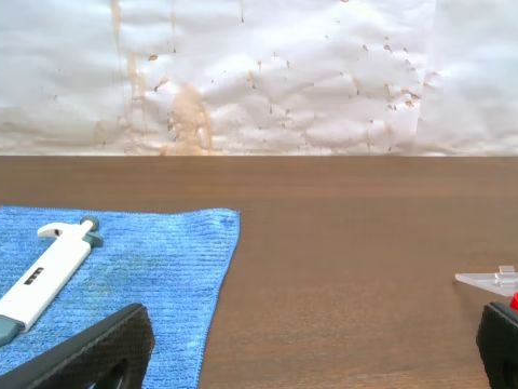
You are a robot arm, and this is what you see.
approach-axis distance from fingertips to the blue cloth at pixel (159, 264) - 8.5in.
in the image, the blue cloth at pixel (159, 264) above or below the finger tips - Above.
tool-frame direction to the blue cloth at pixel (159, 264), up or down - Down.
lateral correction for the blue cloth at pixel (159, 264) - Left by 6.7in.
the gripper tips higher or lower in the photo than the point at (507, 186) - Lower.
